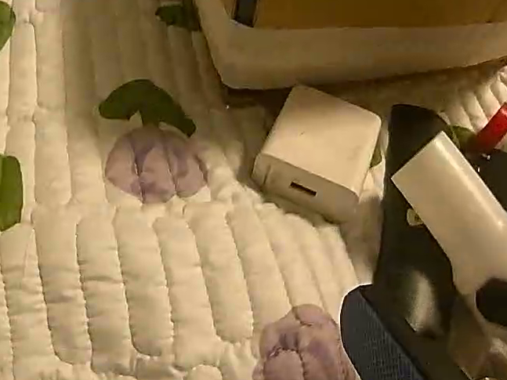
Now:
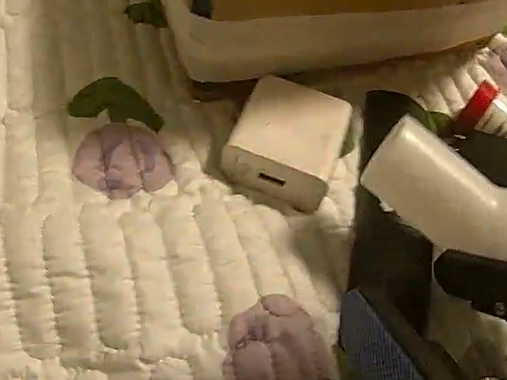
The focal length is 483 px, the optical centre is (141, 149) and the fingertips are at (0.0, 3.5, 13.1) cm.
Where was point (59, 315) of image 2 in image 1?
[92, 319]
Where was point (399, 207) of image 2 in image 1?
[427, 222]
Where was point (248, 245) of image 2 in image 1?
[279, 254]
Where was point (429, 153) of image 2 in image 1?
[453, 170]
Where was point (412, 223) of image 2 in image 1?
[435, 238]
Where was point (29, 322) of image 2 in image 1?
[60, 326]
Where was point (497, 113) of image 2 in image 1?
out of view
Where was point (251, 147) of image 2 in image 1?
[285, 156]
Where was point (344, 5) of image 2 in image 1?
[377, 19]
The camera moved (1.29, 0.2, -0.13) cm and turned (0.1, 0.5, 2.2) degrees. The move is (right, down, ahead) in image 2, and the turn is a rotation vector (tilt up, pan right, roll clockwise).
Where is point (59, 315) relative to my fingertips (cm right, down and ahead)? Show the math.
Match in image 1: (92, 319)
Lens distortion: small
Without the rotation = (92, 319) rotated by (-0.1, -0.5, -2.2) degrees = (94, 322)
Shift in x = 94 − 59 = 35 px
Pixels from centre = 94 − 141 = -47 px
Depth = (focal length × move right − pixels from centre × move ahead) / shift = (483 × 1.29 − (-47) × (-0.13)) / 35 = (623.07 − 6.11) / 35 = 616.96 / 35 = 17.6 cm
Right of the camera ≈ -3.1 cm
Down from the camera ≈ 6.4 cm
Offset = (right, down, depth) − fingertips = (-3.1, 6.4, 17.6) − (0.0, 3.5, 13.1) = (-3.1, 2.9, 4.5) cm
If I closed now, would that point be between the fingertips? no
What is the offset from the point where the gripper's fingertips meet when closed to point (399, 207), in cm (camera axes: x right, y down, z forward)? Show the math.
Match in image 1: (427, 222)
Lens distortion: too large to triangulate
Estimated depth ≈ 16.7 cm
Right of the camera ≈ 10.0 cm
Down from the camera ≈ 2.2 cm
Offset = (right, down, depth) − fingertips = (10.0, 2.2, 16.7) − (0.0, 3.5, 13.1) = (10.0, -1.3, 3.6) cm
If I closed now, would that point be between the fingertips? no
